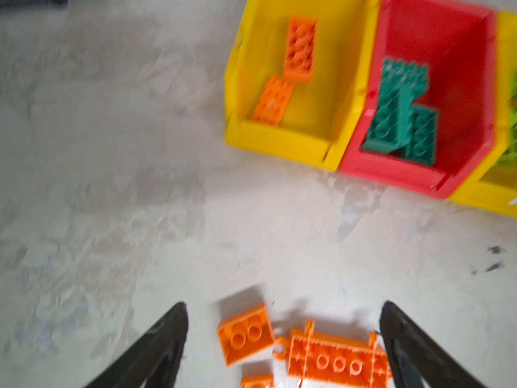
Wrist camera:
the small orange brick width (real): 1.9 inches
